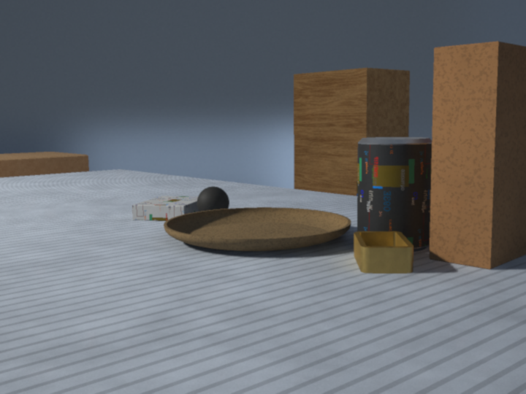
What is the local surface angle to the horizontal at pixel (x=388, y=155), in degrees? Around 90 deg
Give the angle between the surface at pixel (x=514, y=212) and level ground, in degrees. Around 90 deg
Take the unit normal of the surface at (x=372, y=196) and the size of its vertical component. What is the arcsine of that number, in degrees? Around 0 deg
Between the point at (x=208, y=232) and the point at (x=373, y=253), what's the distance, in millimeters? Around 237 millimetres
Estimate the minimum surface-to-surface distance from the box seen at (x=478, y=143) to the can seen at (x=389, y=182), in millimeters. Around 21 millimetres
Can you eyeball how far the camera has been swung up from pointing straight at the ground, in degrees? Around 83 deg
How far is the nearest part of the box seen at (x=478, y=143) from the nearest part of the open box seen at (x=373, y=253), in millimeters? Around 23 millimetres
